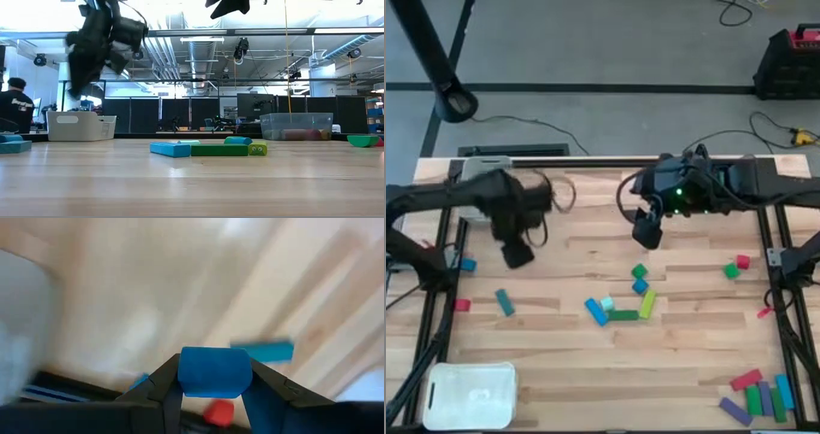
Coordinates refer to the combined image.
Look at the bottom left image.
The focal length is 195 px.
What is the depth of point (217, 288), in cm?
19.6
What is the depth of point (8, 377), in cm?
15.2
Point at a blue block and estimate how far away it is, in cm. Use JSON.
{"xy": [214, 372], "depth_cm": 7.9}
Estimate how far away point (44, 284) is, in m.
0.17
